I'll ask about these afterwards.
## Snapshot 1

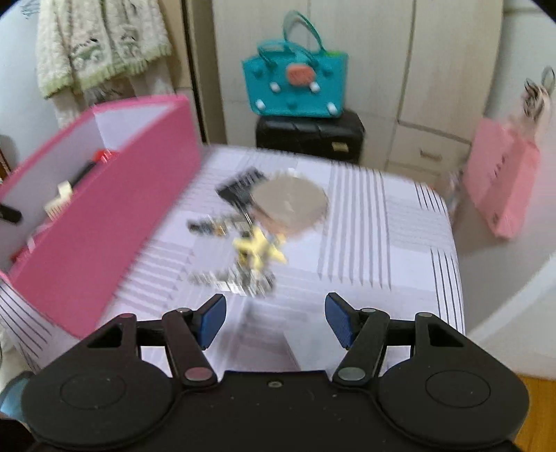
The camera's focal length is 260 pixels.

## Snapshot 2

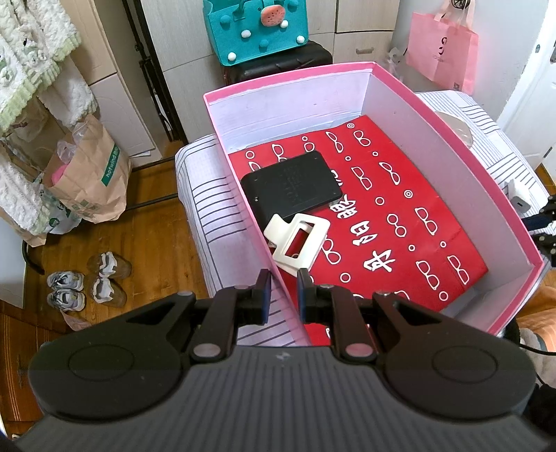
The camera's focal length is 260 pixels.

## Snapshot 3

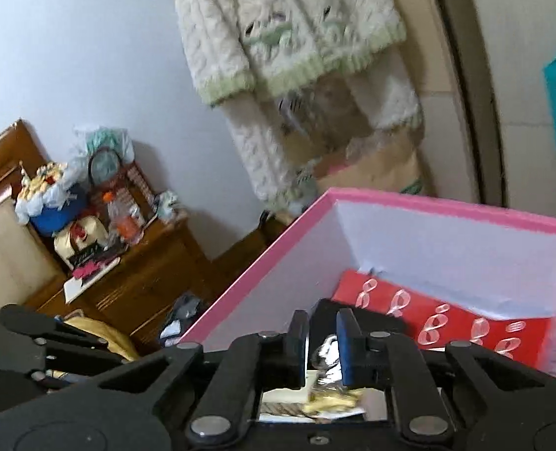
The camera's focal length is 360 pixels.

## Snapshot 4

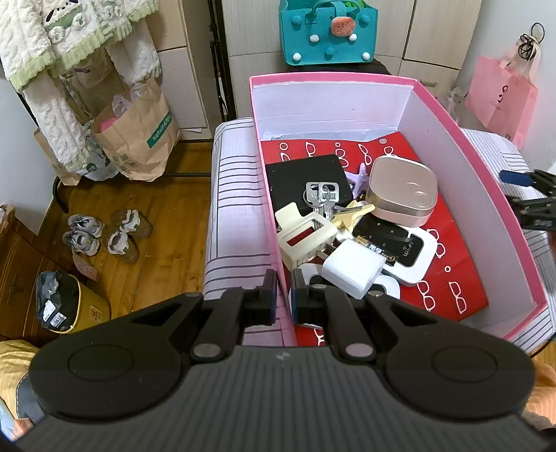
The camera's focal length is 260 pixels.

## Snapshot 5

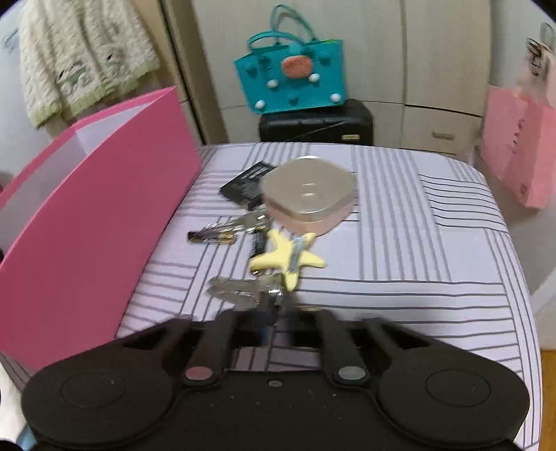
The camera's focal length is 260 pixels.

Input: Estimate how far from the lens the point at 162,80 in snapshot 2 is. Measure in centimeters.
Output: around 79.4 cm
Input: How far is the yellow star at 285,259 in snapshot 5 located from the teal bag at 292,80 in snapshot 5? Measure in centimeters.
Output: around 65.7 cm
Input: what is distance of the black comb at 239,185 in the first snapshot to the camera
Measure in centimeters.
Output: around 31.8 cm
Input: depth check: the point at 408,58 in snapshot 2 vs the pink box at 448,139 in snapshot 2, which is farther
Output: the point at 408,58 in snapshot 2
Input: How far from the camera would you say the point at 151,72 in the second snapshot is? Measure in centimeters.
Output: around 85.3 cm
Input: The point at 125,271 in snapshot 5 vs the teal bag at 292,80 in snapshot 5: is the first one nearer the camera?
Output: yep
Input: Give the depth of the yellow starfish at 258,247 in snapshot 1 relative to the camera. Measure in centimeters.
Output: around 24.8 cm
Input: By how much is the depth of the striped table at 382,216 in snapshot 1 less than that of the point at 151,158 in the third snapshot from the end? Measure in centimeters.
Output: 104.9 cm
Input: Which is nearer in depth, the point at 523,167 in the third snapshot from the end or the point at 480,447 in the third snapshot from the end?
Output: the point at 480,447 in the third snapshot from the end
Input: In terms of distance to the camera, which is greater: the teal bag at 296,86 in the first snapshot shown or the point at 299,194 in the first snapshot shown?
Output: the teal bag at 296,86 in the first snapshot shown
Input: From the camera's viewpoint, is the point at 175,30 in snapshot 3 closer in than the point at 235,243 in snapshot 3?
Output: yep
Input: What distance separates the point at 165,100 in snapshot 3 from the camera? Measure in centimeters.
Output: around 129.3 cm
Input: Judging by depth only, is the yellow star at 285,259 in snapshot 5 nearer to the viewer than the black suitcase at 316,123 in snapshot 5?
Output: yep
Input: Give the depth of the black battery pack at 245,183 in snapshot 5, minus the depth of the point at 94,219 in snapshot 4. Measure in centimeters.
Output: -71.9 cm
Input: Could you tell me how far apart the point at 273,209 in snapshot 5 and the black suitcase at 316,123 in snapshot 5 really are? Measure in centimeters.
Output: around 57.5 cm
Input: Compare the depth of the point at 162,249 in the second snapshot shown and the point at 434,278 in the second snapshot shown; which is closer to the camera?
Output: the point at 434,278 in the second snapshot shown
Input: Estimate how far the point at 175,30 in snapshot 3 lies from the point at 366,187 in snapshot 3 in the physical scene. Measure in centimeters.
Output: around 91.0 cm
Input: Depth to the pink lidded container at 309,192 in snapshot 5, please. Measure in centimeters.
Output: around 20.6 cm
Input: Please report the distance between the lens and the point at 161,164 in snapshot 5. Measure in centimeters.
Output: around 23.0 cm
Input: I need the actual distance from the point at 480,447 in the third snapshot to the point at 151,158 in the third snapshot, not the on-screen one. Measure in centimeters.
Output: around 142.6 cm
